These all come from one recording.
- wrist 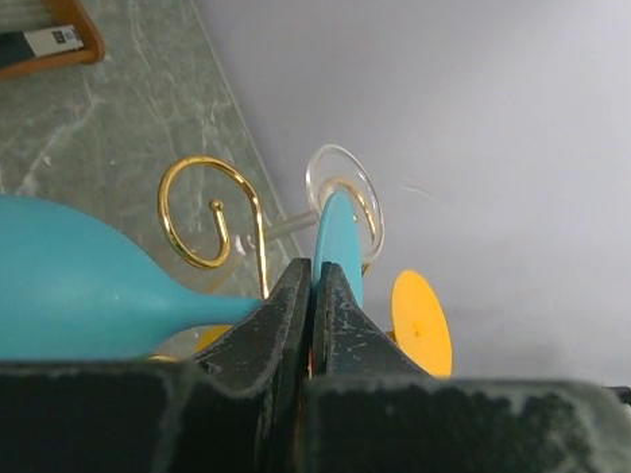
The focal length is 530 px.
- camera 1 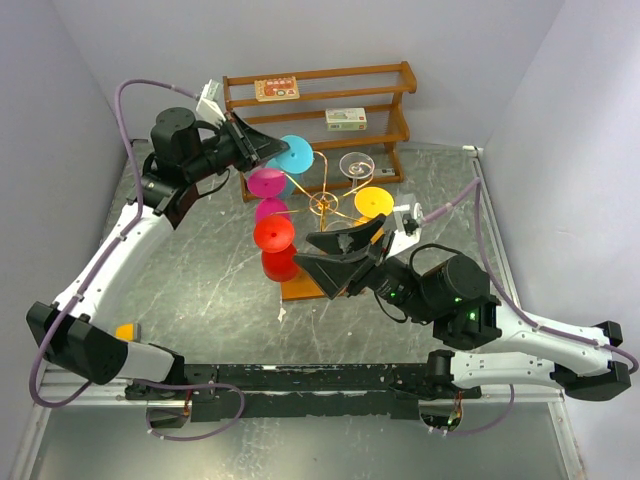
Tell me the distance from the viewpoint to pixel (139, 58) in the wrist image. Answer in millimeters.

682

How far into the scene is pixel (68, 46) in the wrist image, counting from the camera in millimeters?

546

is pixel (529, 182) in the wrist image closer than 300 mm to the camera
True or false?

False.

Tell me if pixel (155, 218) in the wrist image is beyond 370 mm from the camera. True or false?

True.

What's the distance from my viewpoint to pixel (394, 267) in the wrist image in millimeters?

850

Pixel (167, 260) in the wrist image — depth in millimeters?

631

